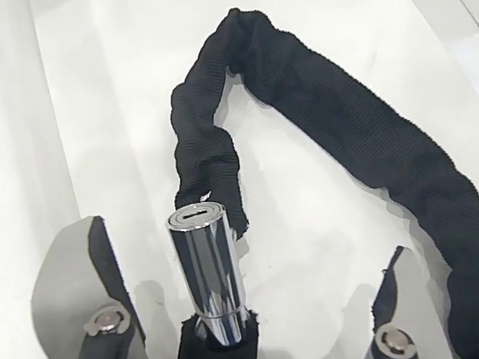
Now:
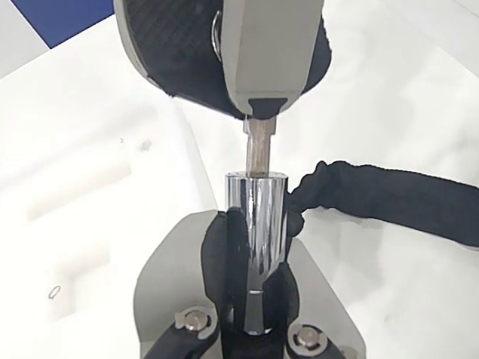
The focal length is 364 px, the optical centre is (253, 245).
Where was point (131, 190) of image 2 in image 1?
out of view
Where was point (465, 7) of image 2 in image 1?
out of view
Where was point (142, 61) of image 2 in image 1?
moved
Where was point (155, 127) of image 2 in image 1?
out of view
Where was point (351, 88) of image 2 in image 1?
out of view
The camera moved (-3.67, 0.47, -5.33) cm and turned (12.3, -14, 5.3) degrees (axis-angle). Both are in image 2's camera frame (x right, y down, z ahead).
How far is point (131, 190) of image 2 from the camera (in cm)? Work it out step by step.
Match in image 1: out of view, so can't triangulate
Depth by eye ≈ 27.0 cm
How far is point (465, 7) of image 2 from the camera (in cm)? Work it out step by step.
Match in image 1: out of view, so can't triangulate
Depth by eye ≈ 117.4 cm
